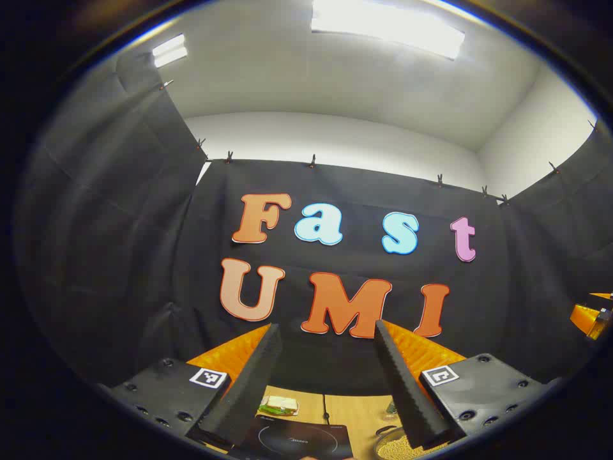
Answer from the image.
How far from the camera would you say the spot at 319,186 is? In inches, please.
about 39.3 in
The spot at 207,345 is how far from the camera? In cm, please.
about 77.0 cm
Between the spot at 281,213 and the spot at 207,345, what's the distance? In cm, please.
about 84.8 cm
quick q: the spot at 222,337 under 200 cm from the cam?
yes
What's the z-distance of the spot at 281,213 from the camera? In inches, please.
about 37.9 in
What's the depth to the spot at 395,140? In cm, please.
about 190.3 cm
